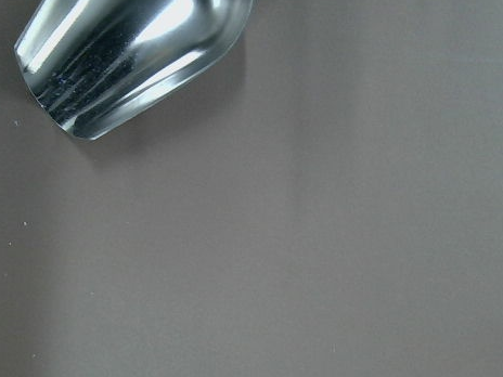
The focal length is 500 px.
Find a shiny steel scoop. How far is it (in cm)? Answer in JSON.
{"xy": [105, 47], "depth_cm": 28.7}
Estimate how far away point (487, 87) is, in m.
0.318
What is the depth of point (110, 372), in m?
0.332
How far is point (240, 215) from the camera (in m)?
0.323
